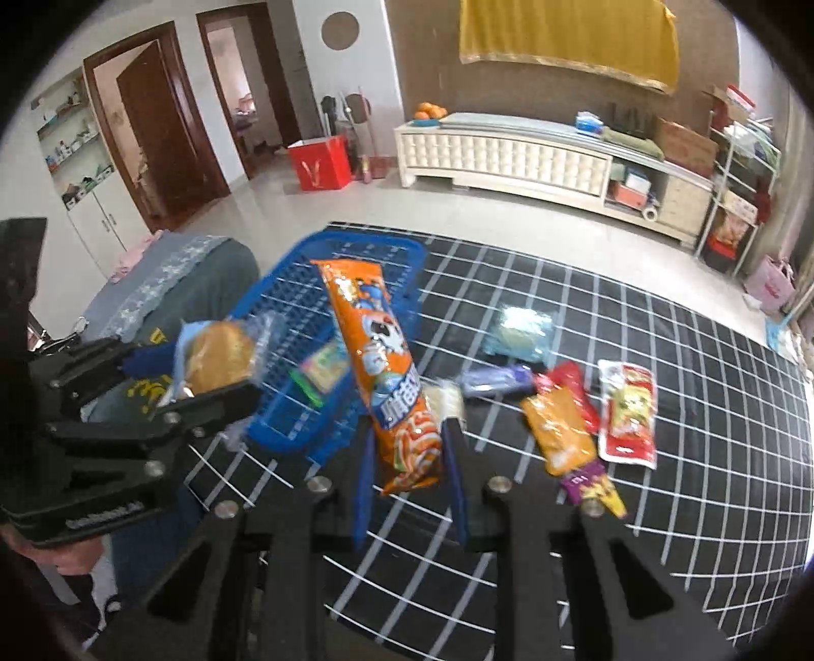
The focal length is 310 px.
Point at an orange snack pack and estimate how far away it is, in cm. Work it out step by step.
Position in the image: (385, 372)
Edges: (355, 377), (412, 360)
Size in pixels = √((412 - 355)² + (377 - 360)²) = 59 px
Actual size ≈ 2.2 cm
Depth = focal length · actual size / size in pixels = 310 · 2.2 / 59 = 11.6 cm
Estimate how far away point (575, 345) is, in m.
0.372
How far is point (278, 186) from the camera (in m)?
2.163
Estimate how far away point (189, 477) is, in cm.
31.6
